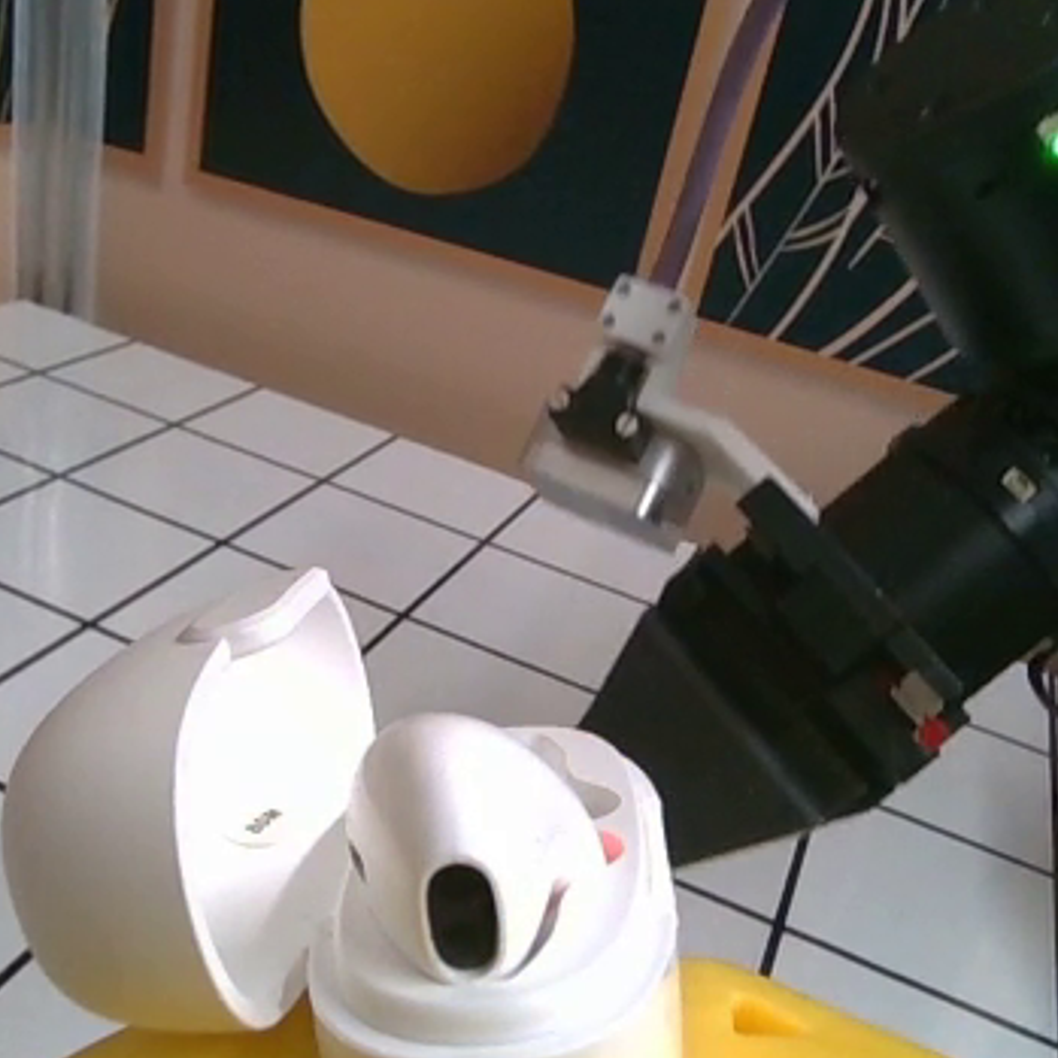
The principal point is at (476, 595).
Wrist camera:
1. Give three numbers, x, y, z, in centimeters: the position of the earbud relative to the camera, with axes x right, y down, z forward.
(0.0, 1.3, 6.0)
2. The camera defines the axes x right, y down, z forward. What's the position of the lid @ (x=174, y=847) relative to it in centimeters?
(-1.5, 1.3, 6.0)
